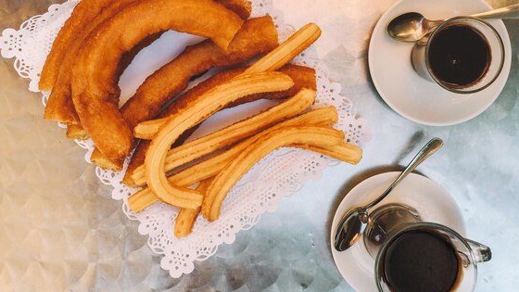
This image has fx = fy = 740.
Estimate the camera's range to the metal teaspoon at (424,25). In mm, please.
about 697 mm
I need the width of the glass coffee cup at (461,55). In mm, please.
about 70 mm
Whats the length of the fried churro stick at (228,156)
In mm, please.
about 214 mm
